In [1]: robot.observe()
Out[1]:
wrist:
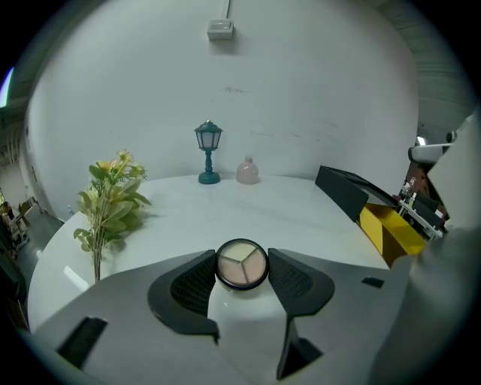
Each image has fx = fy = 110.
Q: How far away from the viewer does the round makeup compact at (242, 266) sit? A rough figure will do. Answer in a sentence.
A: The camera sees the round makeup compact at (242, 266) at a depth of 4 inches.
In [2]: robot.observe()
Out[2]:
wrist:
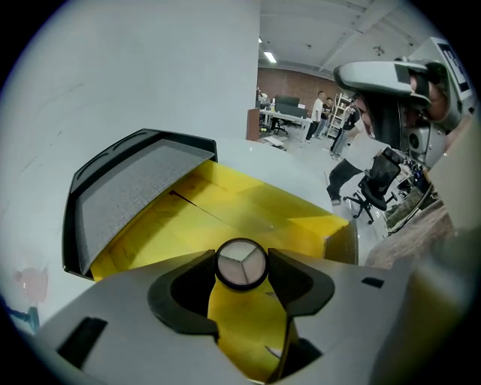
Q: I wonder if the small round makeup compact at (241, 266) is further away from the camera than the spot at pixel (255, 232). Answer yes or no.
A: No.
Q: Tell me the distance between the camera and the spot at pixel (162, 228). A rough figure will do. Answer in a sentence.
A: Seen from the camera, the spot at pixel (162, 228) lies at a depth of 5 inches.
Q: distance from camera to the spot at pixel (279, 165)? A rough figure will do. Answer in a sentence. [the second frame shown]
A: Measured from the camera, the spot at pixel (279, 165) is 10 inches away.
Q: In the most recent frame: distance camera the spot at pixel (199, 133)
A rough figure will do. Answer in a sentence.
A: Seen from the camera, the spot at pixel (199, 133) lies at a depth of 21 inches.
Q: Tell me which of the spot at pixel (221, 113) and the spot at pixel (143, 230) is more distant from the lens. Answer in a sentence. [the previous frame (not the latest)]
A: Between the spot at pixel (221, 113) and the spot at pixel (143, 230), the one lying at greater depth is the spot at pixel (221, 113).
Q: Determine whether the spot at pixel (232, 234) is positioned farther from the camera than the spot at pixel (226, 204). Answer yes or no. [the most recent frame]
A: No.
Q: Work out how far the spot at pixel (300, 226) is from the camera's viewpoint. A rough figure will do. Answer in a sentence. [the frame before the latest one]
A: The estimated depth of the spot at pixel (300, 226) from the camera is 8 inches.
